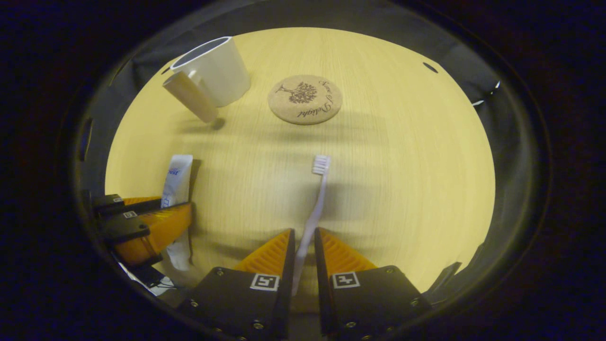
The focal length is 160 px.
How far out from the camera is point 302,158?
13.5cm

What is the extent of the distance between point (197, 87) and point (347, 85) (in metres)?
0.16

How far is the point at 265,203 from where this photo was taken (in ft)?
0.42

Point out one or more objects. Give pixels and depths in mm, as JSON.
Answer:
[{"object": "toothbrush", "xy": [314, 219], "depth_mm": 127}]

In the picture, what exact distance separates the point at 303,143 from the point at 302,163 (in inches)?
0.85

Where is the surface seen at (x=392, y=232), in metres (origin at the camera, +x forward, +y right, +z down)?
(0.123, 0.088, 0.064)

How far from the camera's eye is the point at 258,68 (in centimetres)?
16.0

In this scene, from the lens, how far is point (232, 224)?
12.5 cm

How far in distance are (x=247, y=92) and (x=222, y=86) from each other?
0.138ft

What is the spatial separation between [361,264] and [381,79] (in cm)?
25.0

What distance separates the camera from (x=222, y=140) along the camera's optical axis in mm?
139

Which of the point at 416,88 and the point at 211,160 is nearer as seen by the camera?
the point at 211,160

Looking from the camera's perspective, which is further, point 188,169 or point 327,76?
point 327,76

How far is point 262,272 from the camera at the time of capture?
71mm

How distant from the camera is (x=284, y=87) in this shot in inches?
5.62

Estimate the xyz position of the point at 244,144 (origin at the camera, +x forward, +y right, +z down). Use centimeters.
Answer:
(13.8, -5.8, -3.4)

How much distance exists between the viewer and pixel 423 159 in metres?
0.13
